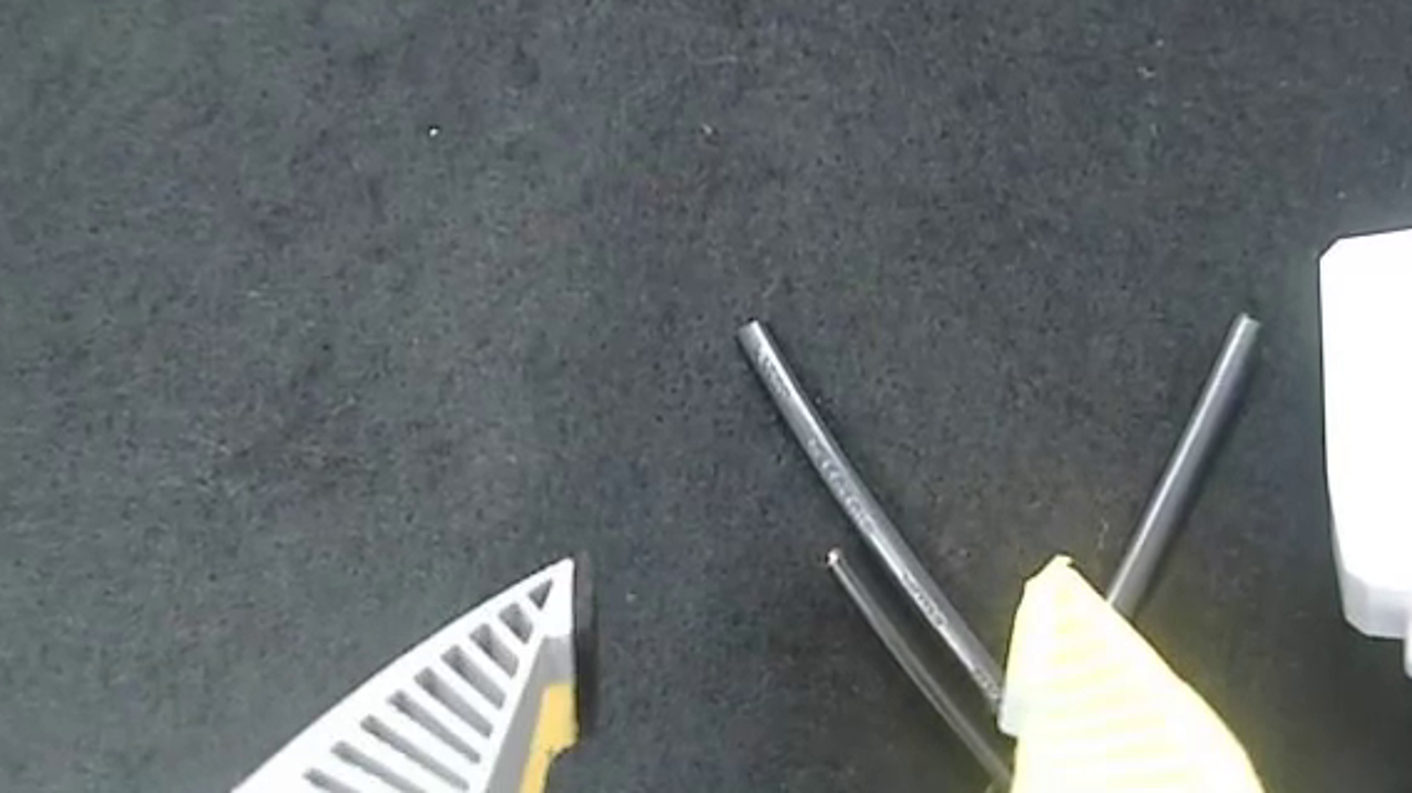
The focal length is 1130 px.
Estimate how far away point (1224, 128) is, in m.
0.178
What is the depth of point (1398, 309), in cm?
14.7
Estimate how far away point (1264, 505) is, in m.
0.165
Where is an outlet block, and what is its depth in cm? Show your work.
Pixel: (1395, 438)
Endpoints: (1392, 234), (1392, 637)
Size in pixels = 637 - 234 = 403 px
Physical size ≈ 5.4 cm
Distance from the camera = focal length × physical size / size in pixels = 1130 × 5.4 / 403 = 15.1 cm
